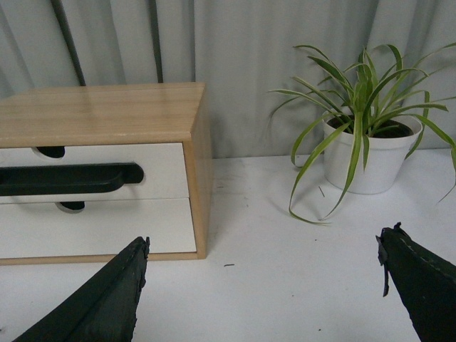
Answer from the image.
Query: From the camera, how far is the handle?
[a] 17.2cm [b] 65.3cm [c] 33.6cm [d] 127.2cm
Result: c
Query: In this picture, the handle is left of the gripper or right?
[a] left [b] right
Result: a
